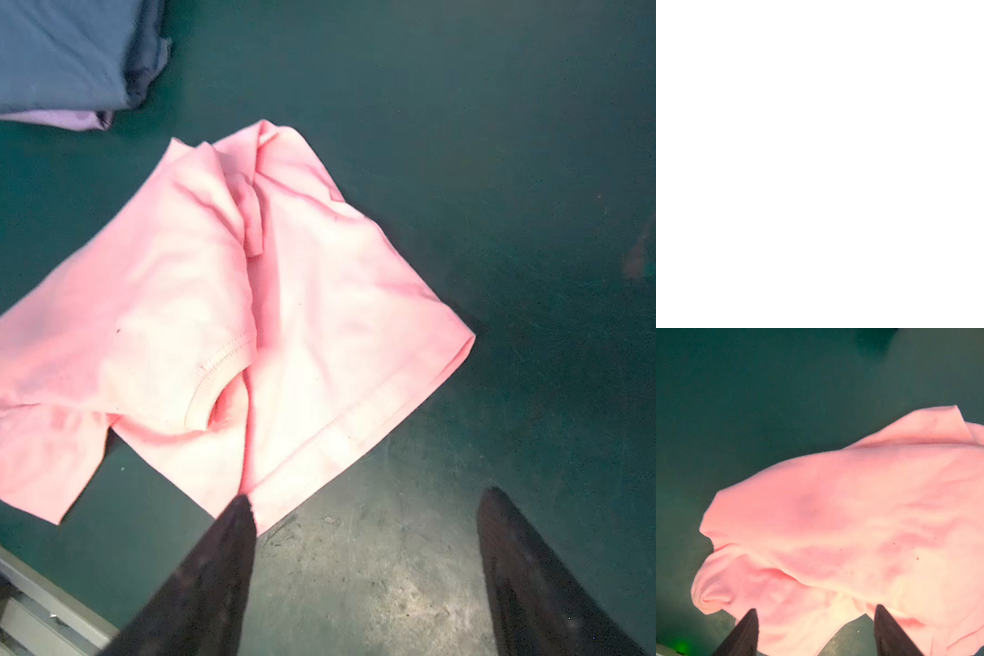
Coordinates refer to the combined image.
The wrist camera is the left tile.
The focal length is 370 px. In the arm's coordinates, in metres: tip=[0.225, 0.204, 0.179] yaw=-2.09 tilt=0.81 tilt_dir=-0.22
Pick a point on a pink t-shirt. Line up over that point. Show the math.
Pink t-shirt: at (201, 317)
Spot straight below the gripper: (425, 469)
Gap right in the picture ≈ -0.155 m
Gap up in the picture ≈ 0.099 m
Picture right, in the arm's axes = (cos(yaw), sin(yaw)) = (cos(-2.09), sin(-2.09)) = (-0.496, -0.868)
Picture up, in the arm's axes = (-sin(yaw), cos(yaw)) = (0.868, -0.496)
Move = gap right × picture right + gap up × picture up = -0.155 × (-0.496, -0.868) + 0.099 × (0.868, -0.496) = (0.163, 0.085) m
Goal = tip + move = (0.225, 0.204) + (0.163, 0.085) = (0.388, 0.289) m
Distance to move = √(0.163² + 0.085²) = 0.184 m
Lined up before the move (within 0.02 m)? 0.184 ≥ 0.02, so no
